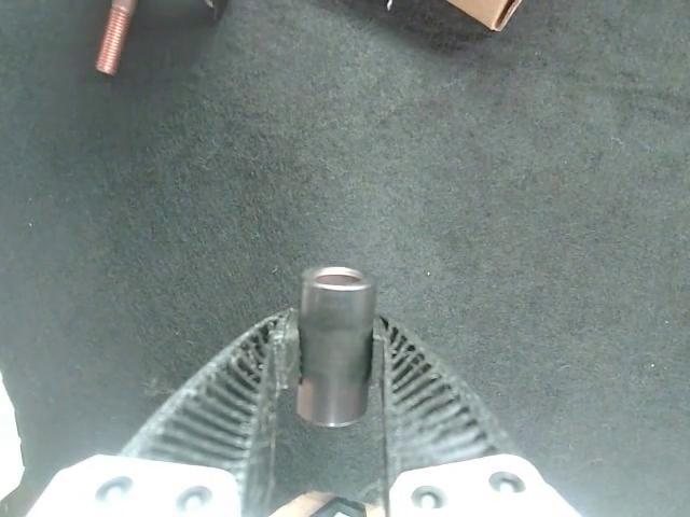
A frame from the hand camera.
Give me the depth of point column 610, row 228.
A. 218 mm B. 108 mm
A
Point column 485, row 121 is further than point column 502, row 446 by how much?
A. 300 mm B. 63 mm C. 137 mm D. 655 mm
C
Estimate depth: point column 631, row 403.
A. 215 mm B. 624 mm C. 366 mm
A
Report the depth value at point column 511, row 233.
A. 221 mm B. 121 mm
A
